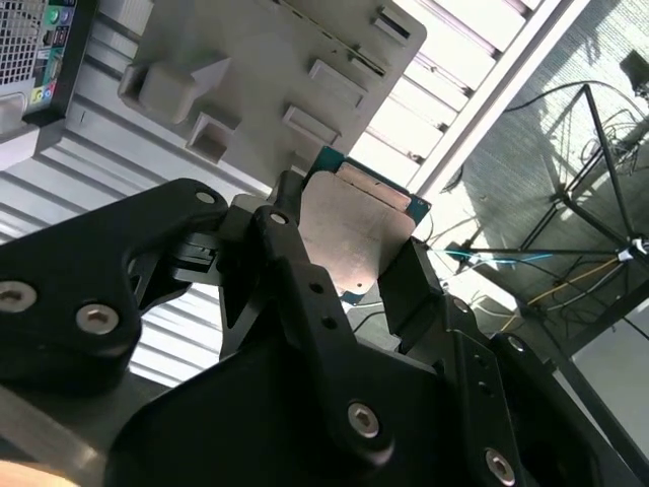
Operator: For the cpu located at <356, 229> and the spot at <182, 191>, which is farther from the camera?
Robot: The cpu located at <356, 229>
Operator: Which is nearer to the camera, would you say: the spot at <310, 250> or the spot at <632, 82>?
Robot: The spot at <310, 250>
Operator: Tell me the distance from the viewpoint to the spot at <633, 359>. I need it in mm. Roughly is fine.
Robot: 1145 millimetres
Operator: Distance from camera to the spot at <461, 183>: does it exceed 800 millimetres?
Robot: Yes
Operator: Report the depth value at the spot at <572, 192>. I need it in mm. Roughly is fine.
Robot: 1326 millimetres
